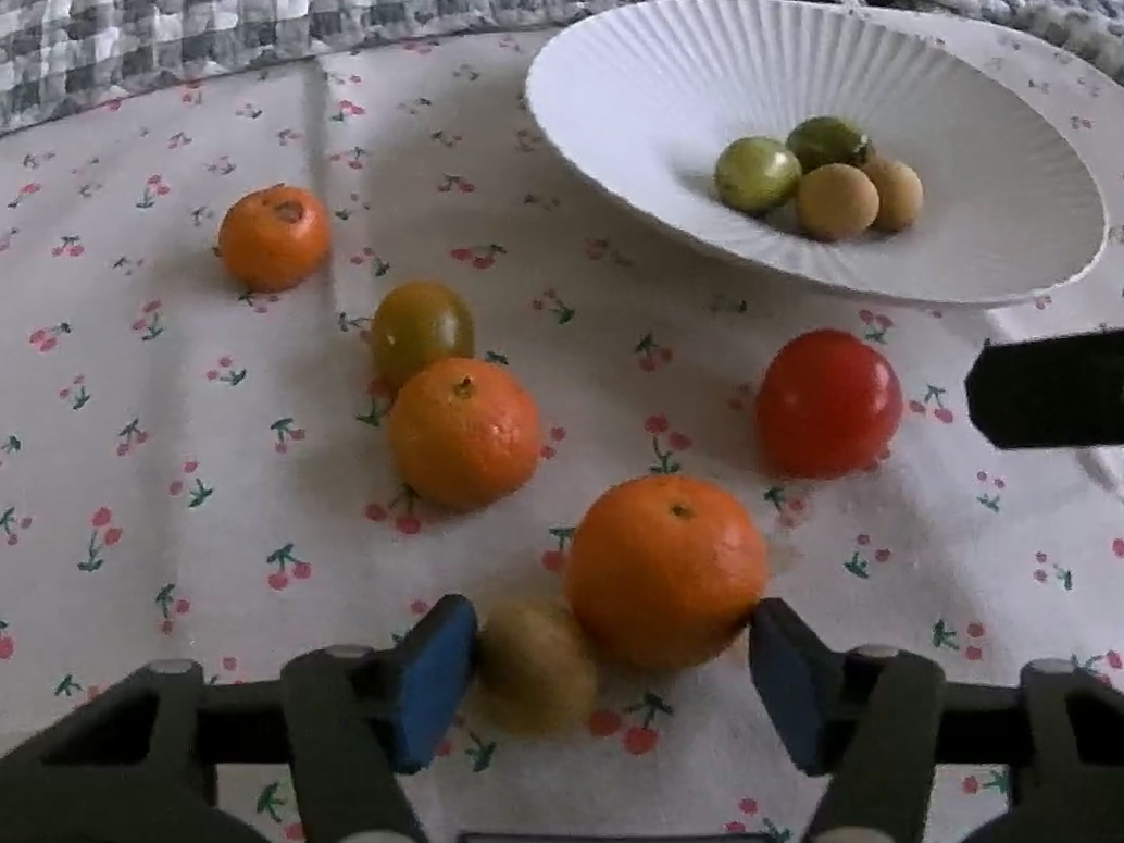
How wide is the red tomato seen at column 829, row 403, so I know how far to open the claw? 3.9cm.
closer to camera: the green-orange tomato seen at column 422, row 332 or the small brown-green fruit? The small brown-green fruit.
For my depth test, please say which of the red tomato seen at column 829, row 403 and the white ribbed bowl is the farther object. The white ribbed bowl.
